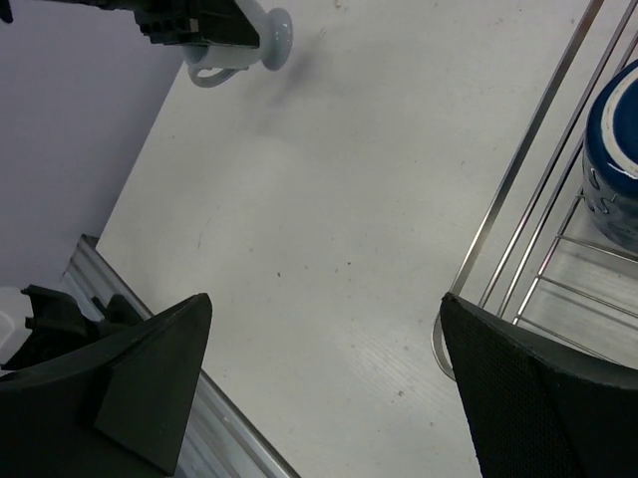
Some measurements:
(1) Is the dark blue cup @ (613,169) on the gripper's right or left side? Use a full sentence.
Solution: The side of the gripper that the dark blue cup @ (613,169) is on is the right.
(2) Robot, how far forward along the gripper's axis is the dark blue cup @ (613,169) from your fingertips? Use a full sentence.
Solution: For the fingertips to be even with the dark blue cup @ (613,169), the arm must advance 0.053 meters.
